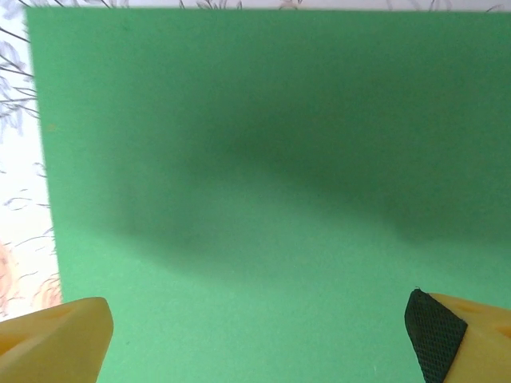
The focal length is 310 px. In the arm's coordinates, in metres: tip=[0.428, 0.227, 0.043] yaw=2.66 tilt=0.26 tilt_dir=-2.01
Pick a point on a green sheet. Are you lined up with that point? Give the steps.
Green sheet: at (265, 171)
Going straight down, the gripper lands at: (261, 272)
Error right in the image ≈ 0.002 m
Error up in the image ≈ 0.039 m
Image right, in the arm's axes = (cos(yaw), sin(yaw)) = (cos(2.66), sin(2.66)) = (-0.886, 0.463)
Image up, in the arm's axes = (-sin(yaw), cos(yaw)) = (-0.463, -0.886)
Move = error right × image right + error up × image up = 0.002 × (-0.886, 0.463) + 0.039 × (-0.463, -0.886) = (-0.020, -0.034) m
Target = tip + move = (0.428, 0.227) + (-0.020, -0.034) = (0.408, 0.193) m
Length of the move = √((-0.020)² + (-0.034)²) = 0.039 m
Lined up (within 0.02 m)? 0.039 ≥ 0.02, so no
